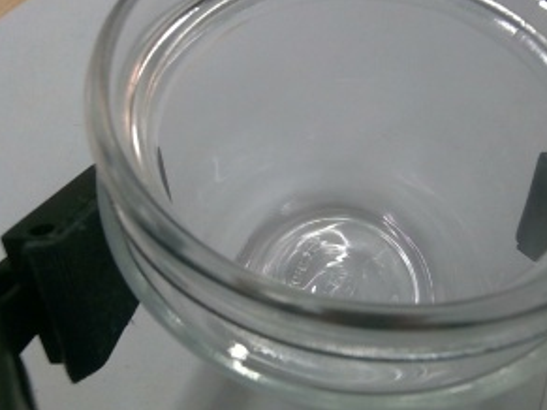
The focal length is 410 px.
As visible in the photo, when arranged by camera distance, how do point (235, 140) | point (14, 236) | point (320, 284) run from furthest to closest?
point (235, 140), point (320, 284), point (14, 236)

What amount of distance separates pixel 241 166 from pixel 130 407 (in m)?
0.084

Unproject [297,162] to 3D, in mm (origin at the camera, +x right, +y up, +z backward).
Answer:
(9, 15, -148)

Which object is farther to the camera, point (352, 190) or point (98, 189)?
point (352, 190)

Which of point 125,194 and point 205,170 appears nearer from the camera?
point 125,194

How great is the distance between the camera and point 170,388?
134 mm

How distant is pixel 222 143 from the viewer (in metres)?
0.138

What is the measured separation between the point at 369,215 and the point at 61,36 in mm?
188

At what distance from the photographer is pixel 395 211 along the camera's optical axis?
13.9 centimetres

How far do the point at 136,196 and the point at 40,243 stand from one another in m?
0.016

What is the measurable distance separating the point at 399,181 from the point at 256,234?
0.055m

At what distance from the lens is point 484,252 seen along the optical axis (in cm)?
12.6

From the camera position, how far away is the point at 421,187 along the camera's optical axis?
143 millimetres

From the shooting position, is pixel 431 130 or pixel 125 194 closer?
pixel 125 194

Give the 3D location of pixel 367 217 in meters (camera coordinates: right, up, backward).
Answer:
(0.033, -0.004, -0.139)

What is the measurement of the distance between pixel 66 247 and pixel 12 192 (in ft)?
0.416

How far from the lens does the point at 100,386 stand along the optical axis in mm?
136

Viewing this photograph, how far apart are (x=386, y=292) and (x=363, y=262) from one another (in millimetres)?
12

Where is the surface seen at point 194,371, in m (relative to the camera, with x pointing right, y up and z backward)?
(-0.025, -0.054, -0.135)

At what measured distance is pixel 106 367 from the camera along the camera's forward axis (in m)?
0.139

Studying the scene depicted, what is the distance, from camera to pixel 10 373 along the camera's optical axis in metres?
0.056

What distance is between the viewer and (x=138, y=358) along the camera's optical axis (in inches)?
5.49

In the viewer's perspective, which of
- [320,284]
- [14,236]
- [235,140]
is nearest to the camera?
[14,236]
